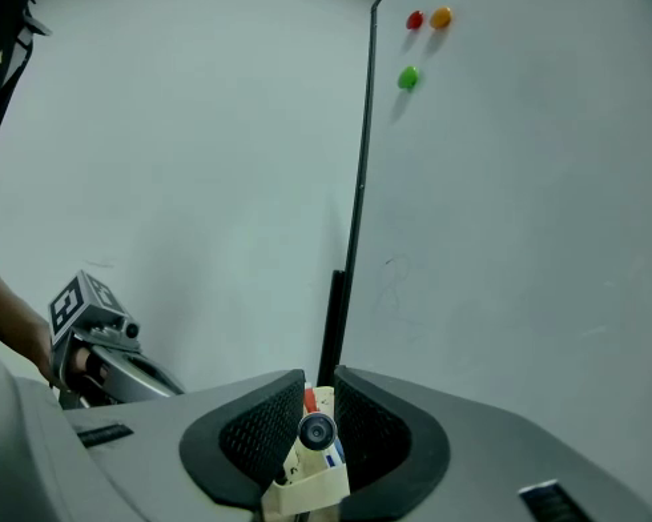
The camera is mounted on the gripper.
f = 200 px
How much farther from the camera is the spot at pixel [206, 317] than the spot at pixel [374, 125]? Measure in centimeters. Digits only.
34
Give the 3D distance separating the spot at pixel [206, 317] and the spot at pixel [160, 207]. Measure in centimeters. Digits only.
38
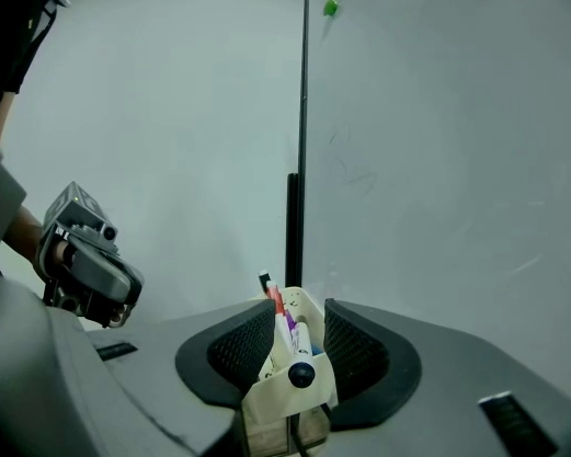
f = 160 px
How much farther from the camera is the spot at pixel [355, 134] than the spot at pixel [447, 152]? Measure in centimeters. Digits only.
6
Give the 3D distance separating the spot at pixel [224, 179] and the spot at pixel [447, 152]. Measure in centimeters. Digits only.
64
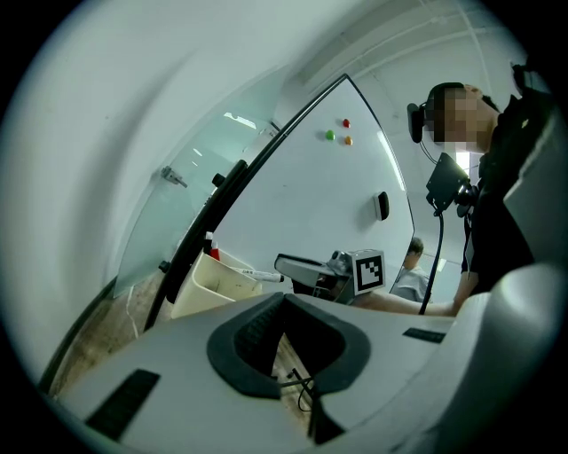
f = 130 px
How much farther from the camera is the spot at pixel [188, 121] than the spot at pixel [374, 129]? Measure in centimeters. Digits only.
12
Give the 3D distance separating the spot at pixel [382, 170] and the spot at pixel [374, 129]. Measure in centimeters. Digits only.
17
